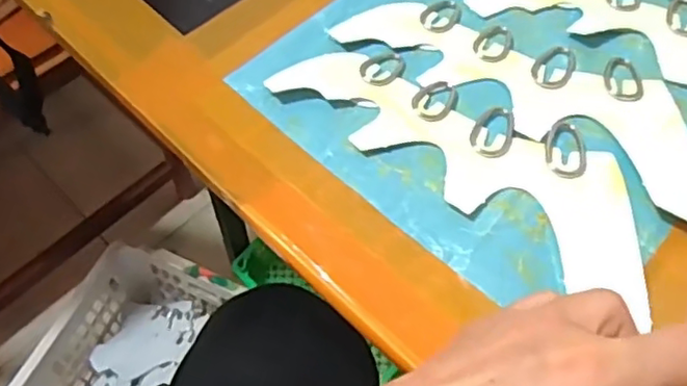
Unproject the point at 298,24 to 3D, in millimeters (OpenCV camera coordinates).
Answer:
(-27, -102, 385)

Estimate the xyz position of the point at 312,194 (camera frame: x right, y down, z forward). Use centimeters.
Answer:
(-1.6, 0.0, 32.4)

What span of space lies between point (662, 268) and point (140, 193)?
2.845ft

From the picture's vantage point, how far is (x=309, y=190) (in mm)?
325

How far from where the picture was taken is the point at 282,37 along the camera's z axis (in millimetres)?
380

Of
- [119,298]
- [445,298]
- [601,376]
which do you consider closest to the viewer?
[601,376]

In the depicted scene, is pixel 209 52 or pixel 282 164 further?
pixel 209 52

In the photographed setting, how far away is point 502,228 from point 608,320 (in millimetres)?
68

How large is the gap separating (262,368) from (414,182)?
137mm

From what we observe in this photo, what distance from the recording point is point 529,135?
0.342 m

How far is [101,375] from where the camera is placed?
865 mm

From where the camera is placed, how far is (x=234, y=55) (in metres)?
0.371

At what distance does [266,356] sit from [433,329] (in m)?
0.116

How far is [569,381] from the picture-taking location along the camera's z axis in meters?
0.215

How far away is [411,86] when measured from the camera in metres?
0.357

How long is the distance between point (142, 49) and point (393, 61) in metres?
0.146

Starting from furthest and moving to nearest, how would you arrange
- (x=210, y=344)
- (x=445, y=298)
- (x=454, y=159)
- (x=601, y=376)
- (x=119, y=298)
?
(x=119, y=298) → (x=210, y=344) → (x=454, y=159) → (x=445, y=298) → (x=601, y=376)

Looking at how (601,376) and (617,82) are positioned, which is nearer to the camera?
(601,376)

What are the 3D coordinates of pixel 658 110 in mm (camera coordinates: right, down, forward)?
(166, -44, 352)

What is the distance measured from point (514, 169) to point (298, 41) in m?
0.144

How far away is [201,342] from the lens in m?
0.370

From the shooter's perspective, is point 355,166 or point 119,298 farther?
point 119,298

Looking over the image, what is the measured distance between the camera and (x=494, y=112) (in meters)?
0.350
